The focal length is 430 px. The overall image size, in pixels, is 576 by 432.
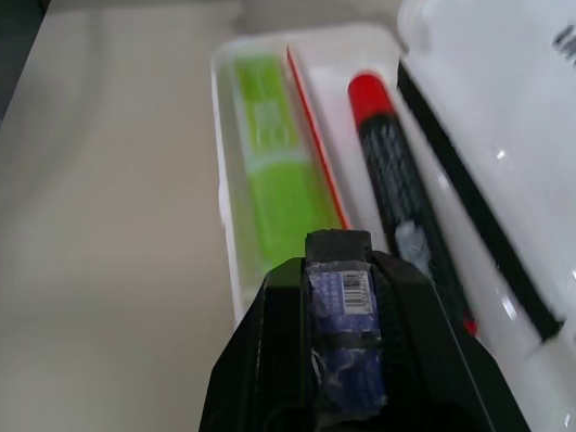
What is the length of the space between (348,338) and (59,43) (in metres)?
0.28

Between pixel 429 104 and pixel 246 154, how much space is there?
0.273 ft

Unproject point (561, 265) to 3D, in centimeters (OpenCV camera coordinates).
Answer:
(9.0, 1.6, 13.5)

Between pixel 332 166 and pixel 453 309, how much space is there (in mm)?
79

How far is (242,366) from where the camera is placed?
0.06 m

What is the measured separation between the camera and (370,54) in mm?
224

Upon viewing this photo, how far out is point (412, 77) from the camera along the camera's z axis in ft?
0.64

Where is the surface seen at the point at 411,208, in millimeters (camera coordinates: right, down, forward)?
(46, -3, 157)

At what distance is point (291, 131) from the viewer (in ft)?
0.63

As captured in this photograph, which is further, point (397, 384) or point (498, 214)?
point (498, 214)

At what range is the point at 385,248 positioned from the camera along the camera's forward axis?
0.520ft

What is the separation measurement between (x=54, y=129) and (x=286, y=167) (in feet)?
0.42

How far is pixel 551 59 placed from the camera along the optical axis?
15.3 cm

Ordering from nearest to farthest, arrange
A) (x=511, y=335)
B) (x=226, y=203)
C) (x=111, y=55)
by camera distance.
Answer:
(x=511, y=335)
(x=226, y=203)
(x=111, y=55)

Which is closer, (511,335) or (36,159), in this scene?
(511,335)

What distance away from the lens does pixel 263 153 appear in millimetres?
187

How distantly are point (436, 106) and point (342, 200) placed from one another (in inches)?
2.39

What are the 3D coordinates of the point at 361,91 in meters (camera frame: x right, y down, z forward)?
(0.035, -0.058, 0.200)

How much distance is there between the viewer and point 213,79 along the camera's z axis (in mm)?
220

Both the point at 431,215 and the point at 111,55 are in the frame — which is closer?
the point at 431,215

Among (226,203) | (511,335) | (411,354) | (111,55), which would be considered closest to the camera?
(411,354)

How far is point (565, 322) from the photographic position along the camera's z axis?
127 mm

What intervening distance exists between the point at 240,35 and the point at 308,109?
87 mm
